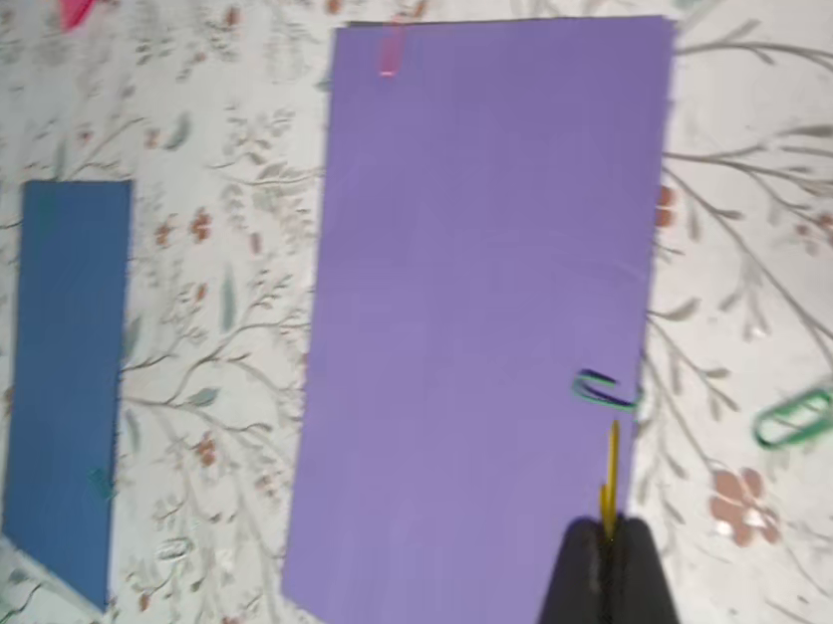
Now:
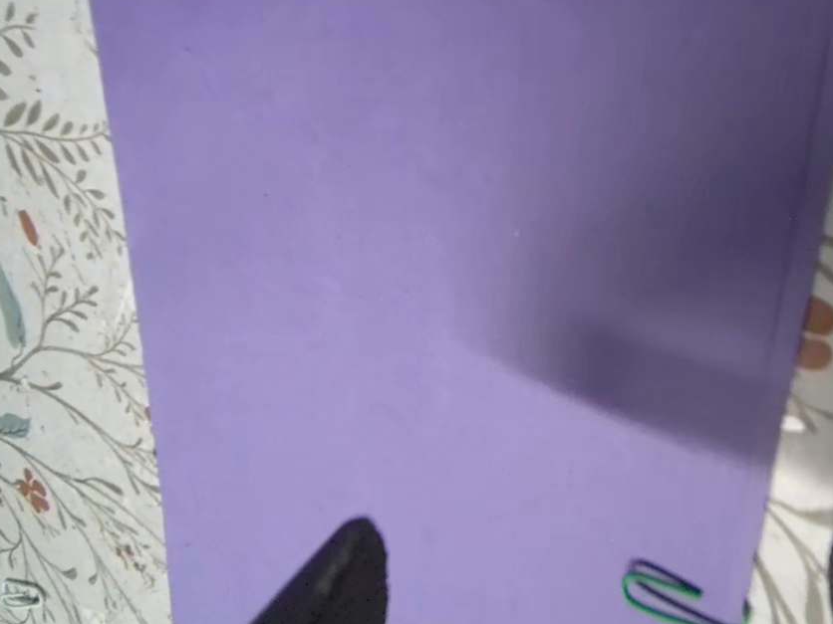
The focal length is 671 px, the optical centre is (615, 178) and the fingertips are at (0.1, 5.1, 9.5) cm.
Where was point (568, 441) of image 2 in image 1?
[546, 300]
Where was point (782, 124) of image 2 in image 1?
[645, 102]
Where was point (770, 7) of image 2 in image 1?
[638, 50]
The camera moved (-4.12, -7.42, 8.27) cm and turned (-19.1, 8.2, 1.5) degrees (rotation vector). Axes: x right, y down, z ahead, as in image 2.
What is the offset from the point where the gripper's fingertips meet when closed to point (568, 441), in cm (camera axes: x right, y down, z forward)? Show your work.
In image 1: (546, 300)
Lens distortion: small
Without the rotation = (546, 300) rotated by (19.1, -8.2, -1.5) degrees = (447, 77)
Shift in y = 77 − 441 = -364 px
Pixels from centre = 77 − 178 = -101 px
Depth = (focal length × move down − pixels from centre × move ahead) ÷ shift = (671 × (-7.42) − (-101) × 8.27) ÷ (-364) = (-4978.82 − (-835.27)) ÷ (-364) = -4143.55 ÷ (-364) = 11.4 cm
Right of the camera ≈ -0.8 cm
Down from the camera ≈ 4.2 cm
Offset = (right, down, depth) − fingertips = (-0.8, 4.2, 11.4) − (0.1, 5.1, 9.5) = (-0.9, -0.9, 1.9) cm
Between the fingers? no
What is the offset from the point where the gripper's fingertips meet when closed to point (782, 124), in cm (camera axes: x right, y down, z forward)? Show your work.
In image 1: (645, 102)
Lens distortion: small
Without the rotation = (645, 102) rotated by (19.1, -8.2, -1.5) degrees = (541, -144)
Shift in y = -144 − 124 = -268 px
Pixels from centre = -144 − 178 = -322 px
Depth = (focal length × move down − pixels from centre × move ahead) ÷ shift = (671 × (-7.42) − (-322) × 8.27) ÷ (-268) = (-4978.82 − (-2662.94)) ÷ (-268) = -2315.88 ÷ (-268) = 8.6 cm
Right of the camera = (x − centre x) × depth ÷ focal length = (782 − 615) × 8.6 ÷ 671 = 2.1 cm
Down from the camera = (y − centre y) × depth ÷ focal length = (124 − 178) × 8.6 ÷ 671 = -0.7 cm
Offset = (right, down, depth) − fingertips = (2.1, -0.7, 8.6) − (0.1, 5.1, 9.5) = (2.0, -5.8, -0.9) cm
Between the fingers? no
